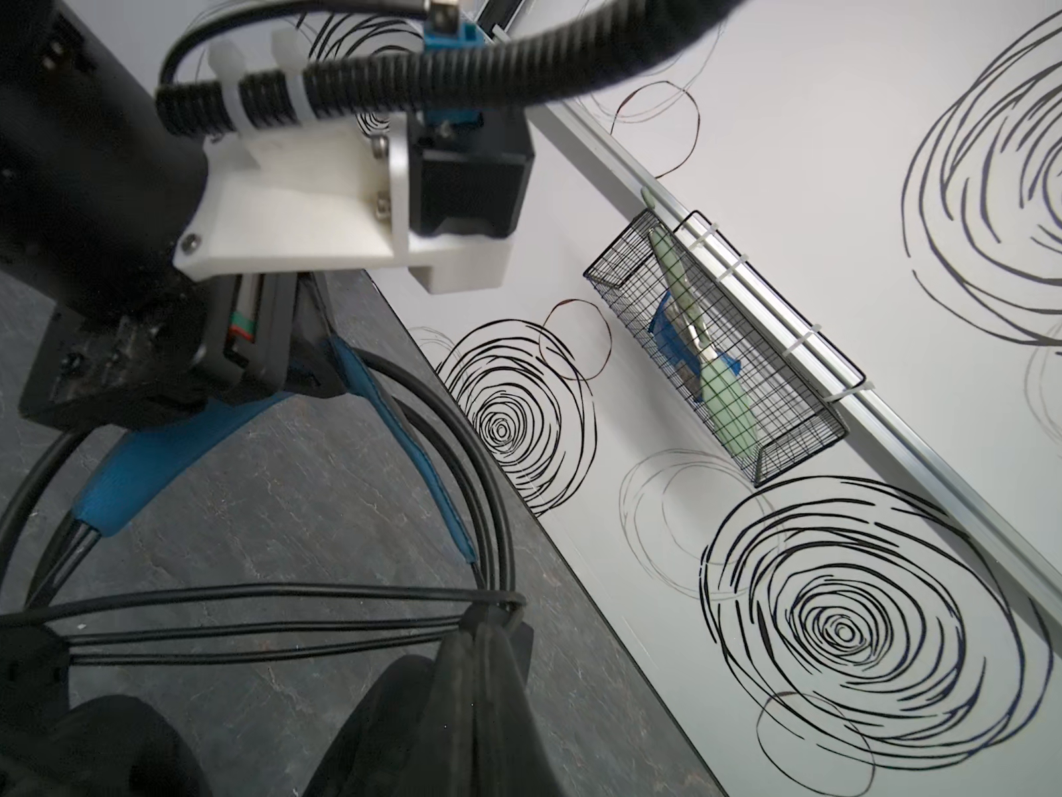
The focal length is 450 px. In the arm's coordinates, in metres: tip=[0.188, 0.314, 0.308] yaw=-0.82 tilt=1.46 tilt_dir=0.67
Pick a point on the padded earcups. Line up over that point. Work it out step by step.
Padded earcups: at (123, 746)
Where the gripper would land: below the image
Error right in the image ≈ -0.046 m
Error up in the image ≈ 0.008 m
Image right, in the arm's axes = (cos(yaw), sin(yaw)) = (cos(-0.82), sin(-0.82)) = (0.682, -0.731)
Image up, in the arm's axes = (-sin(yaw), cos(yaw)) = (0.731, 0.682)
Move = error right * image right + error up * image up = -0.046 * (0.682, -0.731) + 0.008 * (0.731, 0.682) = (-0.026, 0.039) m
New position = tip + move = (0.188, 0.314) + (-0.026, 0.039) = (0.162, 0.353) m
Distance to move = sqrt((-0.026)^2 + 0.039^2) = 0.047 m
Lined up before moving (within 0.02 m)? 0.047 >= 0.02, so no
